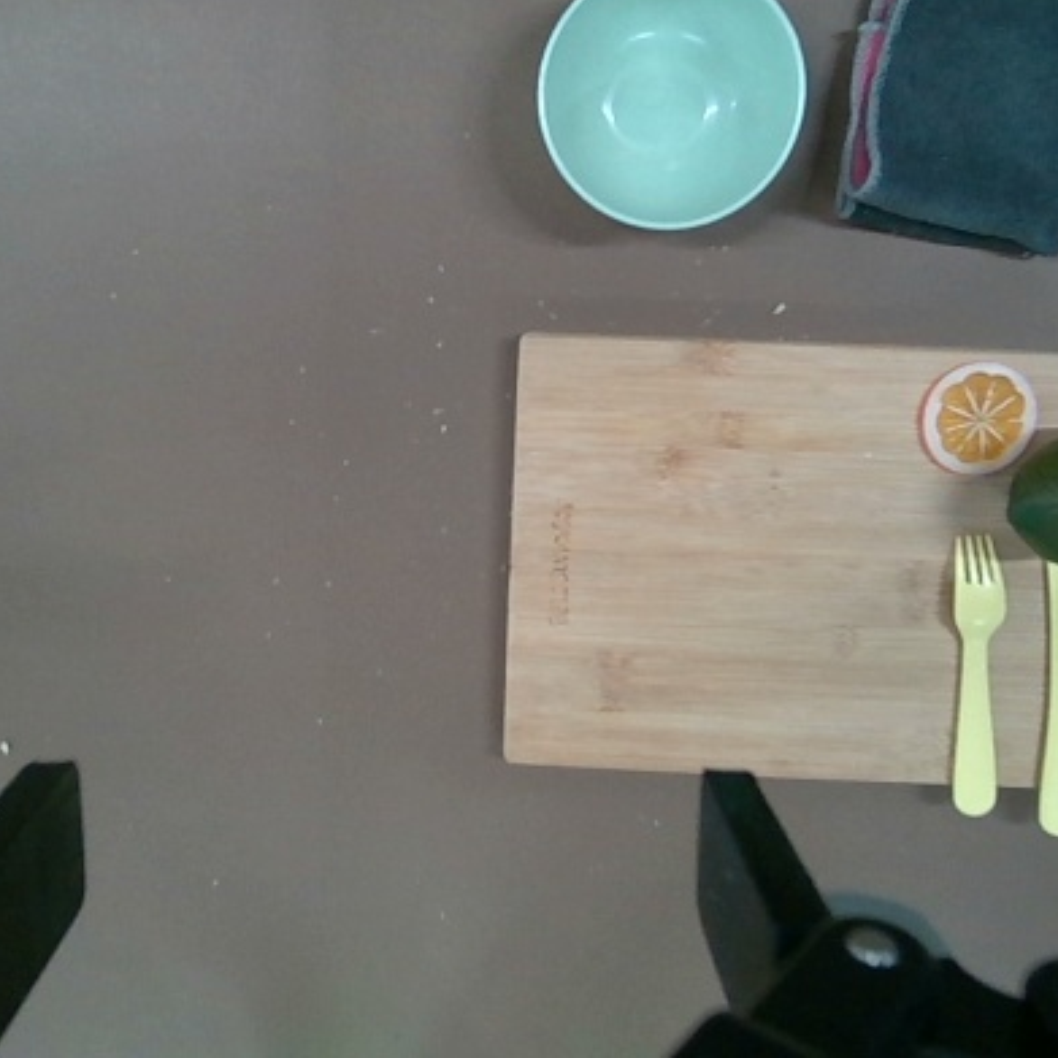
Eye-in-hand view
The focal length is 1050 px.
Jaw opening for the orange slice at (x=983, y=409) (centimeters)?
That'd be about 5.7 cm.
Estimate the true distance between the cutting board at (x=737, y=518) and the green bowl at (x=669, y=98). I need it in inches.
Approximately 8.4 in.
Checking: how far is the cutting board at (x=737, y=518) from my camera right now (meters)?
Roughly 0.544 m.
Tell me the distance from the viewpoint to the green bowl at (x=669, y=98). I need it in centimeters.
That's 50.8 cm.
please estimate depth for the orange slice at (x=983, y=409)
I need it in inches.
I'd estimate 20.6 in.
